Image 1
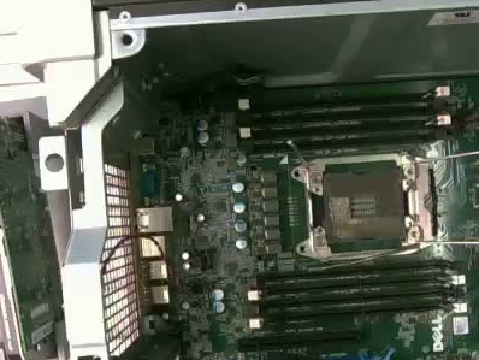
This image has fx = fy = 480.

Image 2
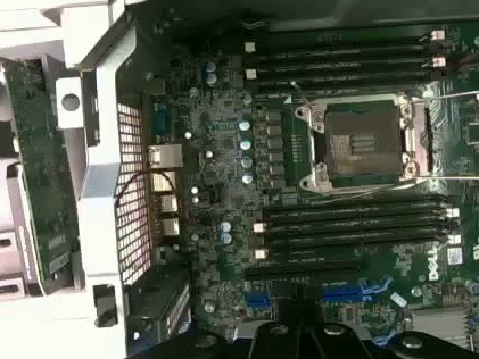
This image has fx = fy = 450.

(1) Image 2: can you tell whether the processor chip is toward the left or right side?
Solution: right
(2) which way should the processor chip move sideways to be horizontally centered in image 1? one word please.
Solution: left
